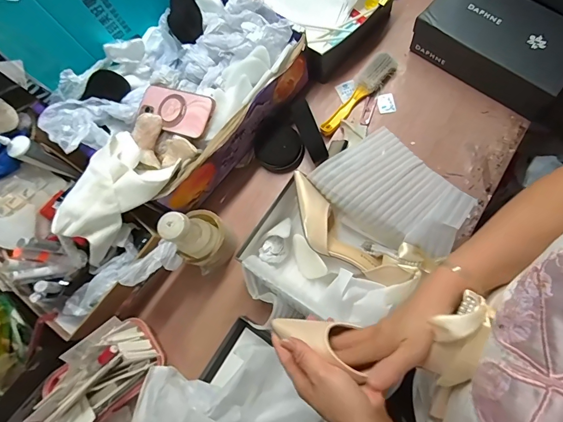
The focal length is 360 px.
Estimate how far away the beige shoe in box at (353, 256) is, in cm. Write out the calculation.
Edge pixels: (293, 180), (431, 270)
Physical span across the line of sight ≈ 27.2 cm
Apparent span = sqrt((431 - 293)^2 + (270 - 180)^2) = 165 px
Depth = focal length * physical span / apparent span = 360 * 27.2 / 165 = 59.3 cm
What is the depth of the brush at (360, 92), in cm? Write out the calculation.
Edge pixels: (392, 57), (321, 133)
Physical span across the line of sight ≈ 21.7 cm
Apparent span = sqrt((392 - 321)^2 + (133 - 57)^2) = 104 px
Depth = focal length * physical span / apparent span = 360 * 21.7 / 104 = 75.1 cm
